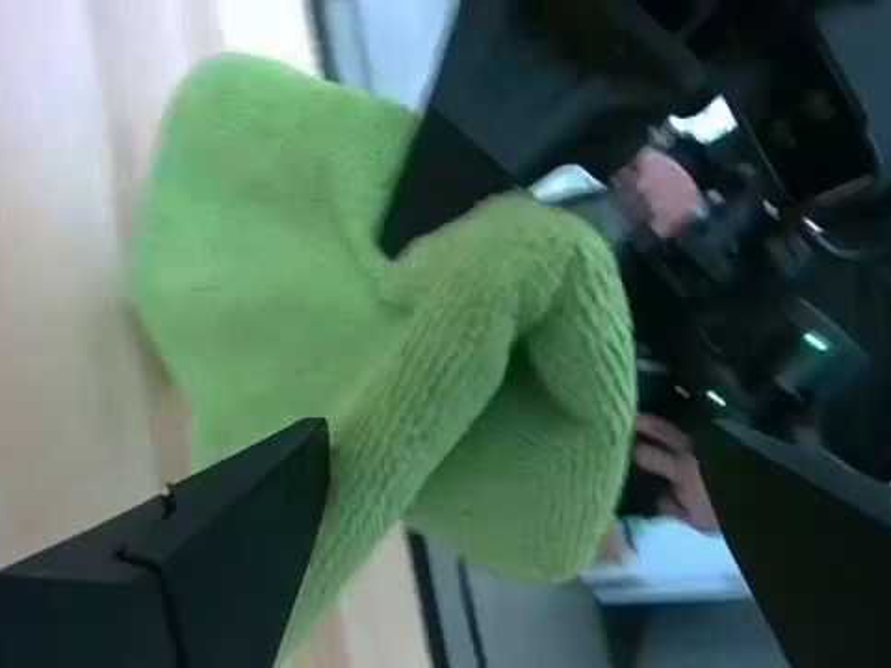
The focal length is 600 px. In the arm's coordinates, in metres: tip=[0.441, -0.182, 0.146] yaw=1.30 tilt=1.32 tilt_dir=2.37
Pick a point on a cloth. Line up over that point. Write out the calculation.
Cloth: at (451, 349)
Spot straight below the gripper: (69, 557)
Offset right in the image ≈ -0.015 m, after correcting for the viewing angle (in raw pixels, the point is right of the landing spot)
Offset up in the image ≈ 0.013 m
Image right, in the arm's axes = (cos(yaw), sin(yaw)) = (cos(1.30), sin(1.30)) = (0.267, 0.964)
Image up, in the arm's axes = (-sin(yaw), cos(yaw)) = (-0.964, 0.267)
Move = offset right * image right + offset up * image up = -0.015 * (0.267, 0.964) + 0.013 * (-0.964, 0.267) = (-0.017, -0.011) m
Goal = tip + move = (0.441, -0.182) + (-0.017, -0.011) = (0.424, -0.193) m
Length of the move = sqrt((-0.017)^2 + (-0.011)^2) = 0.02025 m
Already lined up (within 0.02 m)? 0.02025 >= 0.02, so no
